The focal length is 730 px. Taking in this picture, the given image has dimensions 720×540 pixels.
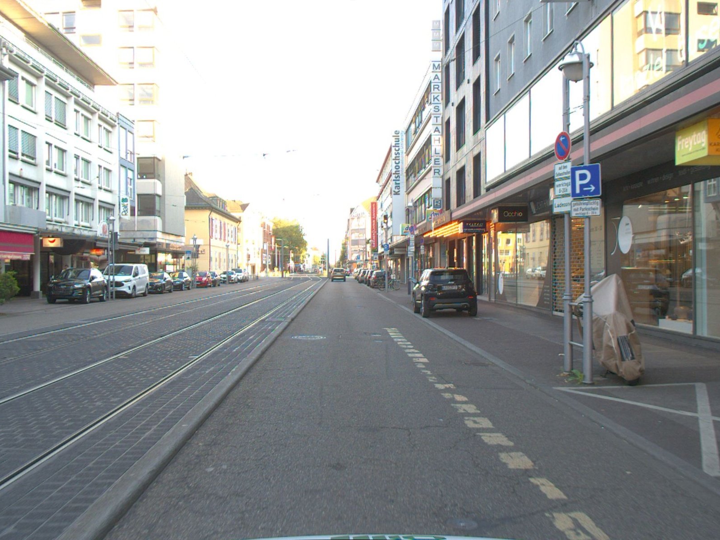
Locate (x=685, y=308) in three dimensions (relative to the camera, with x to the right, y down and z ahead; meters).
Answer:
(7.21, 0.82, 16.21)

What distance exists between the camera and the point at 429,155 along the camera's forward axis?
5361 cm

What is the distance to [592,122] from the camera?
17086mm

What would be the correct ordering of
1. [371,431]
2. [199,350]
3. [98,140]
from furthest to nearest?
[98,140] > [199,350] > [371,431]

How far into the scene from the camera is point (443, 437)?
670cm

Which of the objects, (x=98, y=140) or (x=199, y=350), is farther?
(x=98, y=140)

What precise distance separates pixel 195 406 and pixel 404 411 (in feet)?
7.34

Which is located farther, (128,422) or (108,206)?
(108,206)

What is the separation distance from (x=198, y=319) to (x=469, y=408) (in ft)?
47.0

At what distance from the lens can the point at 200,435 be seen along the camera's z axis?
261 inches

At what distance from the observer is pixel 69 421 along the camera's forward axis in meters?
6.86

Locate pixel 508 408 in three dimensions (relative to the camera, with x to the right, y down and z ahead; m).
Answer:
(1.67, 1.49, 8.22)

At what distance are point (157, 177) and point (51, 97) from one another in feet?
85.2

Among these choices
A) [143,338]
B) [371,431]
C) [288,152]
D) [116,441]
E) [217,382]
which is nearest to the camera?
[116,441]

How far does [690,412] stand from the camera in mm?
7780

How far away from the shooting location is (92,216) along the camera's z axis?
48.9 m

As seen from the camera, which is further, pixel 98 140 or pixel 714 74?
pixel 98 140

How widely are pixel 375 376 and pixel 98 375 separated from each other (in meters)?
3.86

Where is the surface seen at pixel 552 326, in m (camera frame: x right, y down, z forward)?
(4.99, 1.38, 18.94)

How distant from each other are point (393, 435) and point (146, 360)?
6.06 meters

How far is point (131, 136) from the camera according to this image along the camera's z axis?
5730cm

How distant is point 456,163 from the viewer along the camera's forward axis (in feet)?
132

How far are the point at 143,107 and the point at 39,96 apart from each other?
26.8 m
